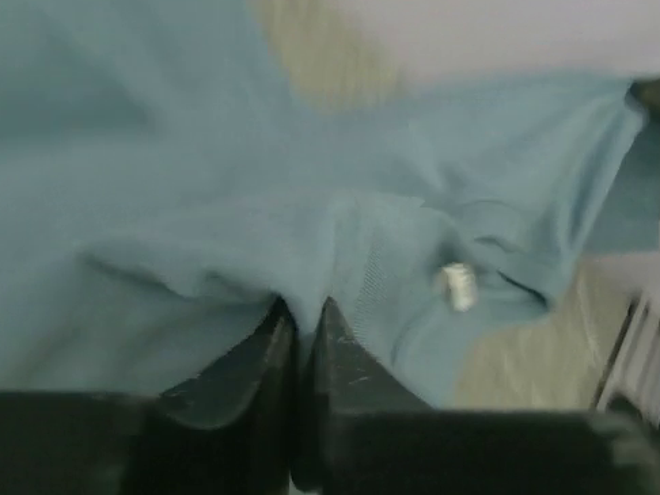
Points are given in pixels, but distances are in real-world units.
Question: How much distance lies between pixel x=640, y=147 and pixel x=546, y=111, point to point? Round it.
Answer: approx. 7 centimeters

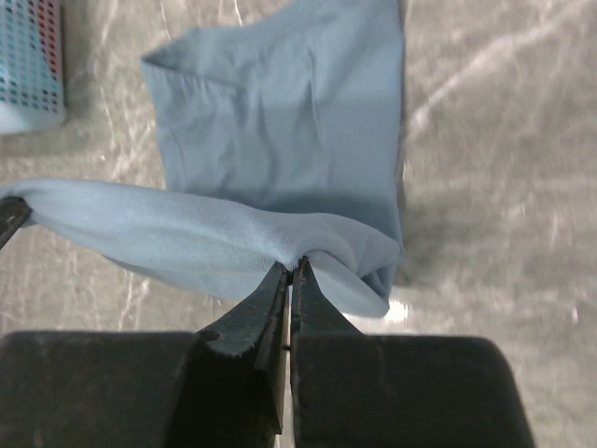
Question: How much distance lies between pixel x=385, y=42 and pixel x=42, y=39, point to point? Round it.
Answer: approx. 44 centimeters

